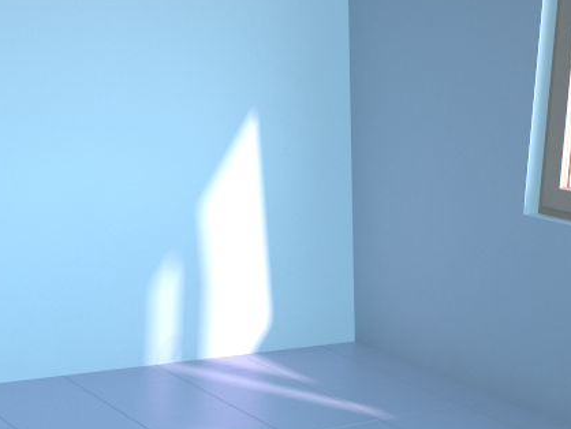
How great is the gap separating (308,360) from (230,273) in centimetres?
48

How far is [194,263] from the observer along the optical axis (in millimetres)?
4792

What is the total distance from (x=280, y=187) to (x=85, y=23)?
1.08m

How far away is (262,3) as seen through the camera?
494 centimetres

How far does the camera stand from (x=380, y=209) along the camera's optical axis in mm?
5097

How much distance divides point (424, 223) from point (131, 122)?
124 cm

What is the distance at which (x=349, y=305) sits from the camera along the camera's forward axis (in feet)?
17.2

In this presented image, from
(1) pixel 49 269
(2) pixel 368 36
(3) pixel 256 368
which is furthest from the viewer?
(2) pixel 368 36

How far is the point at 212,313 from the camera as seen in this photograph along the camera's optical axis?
192 inches

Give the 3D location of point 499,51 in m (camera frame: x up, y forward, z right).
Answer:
(0.60, 4.50, 0.79)

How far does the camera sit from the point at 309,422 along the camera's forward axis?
4.18m

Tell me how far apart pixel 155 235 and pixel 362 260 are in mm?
995

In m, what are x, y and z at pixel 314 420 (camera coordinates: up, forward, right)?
(-0.72, 4.22, 0.10)

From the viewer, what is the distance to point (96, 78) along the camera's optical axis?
4.52 metres

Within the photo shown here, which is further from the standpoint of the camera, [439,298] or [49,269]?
[439,298]

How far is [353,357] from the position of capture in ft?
16.5

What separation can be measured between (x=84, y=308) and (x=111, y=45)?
0.99 metres

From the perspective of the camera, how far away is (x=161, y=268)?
15.4 ft

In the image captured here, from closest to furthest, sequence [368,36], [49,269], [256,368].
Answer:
[49,269] < [256,368] < [368,36]

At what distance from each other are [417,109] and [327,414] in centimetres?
133

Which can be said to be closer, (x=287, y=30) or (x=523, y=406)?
(x=523, y=406)

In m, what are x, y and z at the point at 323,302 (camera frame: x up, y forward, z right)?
(-0.38, 5.17, 0.16)

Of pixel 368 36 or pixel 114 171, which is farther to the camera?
pixel 368 36
